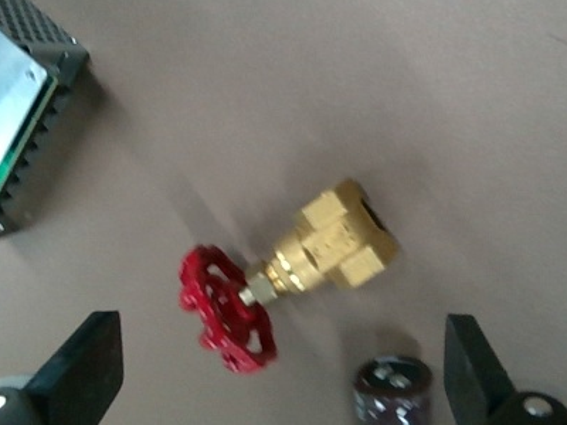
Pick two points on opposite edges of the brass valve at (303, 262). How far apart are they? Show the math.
True size ≈ 5.9 cm
Opposite edges: (244, 301), (376, 216)
Size in pixels = √((376 - 244)² + (301 - 216)²) = 157 px
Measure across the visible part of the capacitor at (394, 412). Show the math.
True size ≈ 2.8 cm
Opposite edges: (356, 414), (431, 412)
Size in pixels = √((431 - 356)² + (414 - 412)²) = 75 px
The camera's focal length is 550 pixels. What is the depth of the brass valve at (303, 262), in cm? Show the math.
Depth = focal length · true size / size in pixels = 550 · 5.9 / 157 = 20.7 cm
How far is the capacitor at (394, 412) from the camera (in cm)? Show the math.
Depth = focal length · true size / size in pixels = 550 · 2.8 / 75 = 20.5 cm
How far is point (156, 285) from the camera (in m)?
0.25
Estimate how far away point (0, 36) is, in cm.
20.6
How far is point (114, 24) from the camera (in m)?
0.24
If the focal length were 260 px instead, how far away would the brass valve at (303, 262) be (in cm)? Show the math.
Depth = focal length · true size / size in pixels = 260 · 5.9 / 157 = 9.8 cm
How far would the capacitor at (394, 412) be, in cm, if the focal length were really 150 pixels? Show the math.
Depth = focal length · true size / size in pixels = 150 · 2.8 / 75 = 5.6 cm
